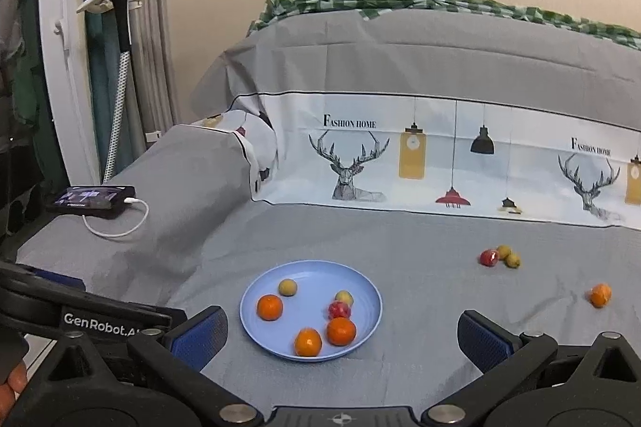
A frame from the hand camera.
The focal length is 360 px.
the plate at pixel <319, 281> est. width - 7.8 inches
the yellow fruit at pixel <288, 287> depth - 20.5 inches
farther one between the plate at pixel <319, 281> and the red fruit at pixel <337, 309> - the plate
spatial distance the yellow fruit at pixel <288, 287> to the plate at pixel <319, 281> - 2.1 inches
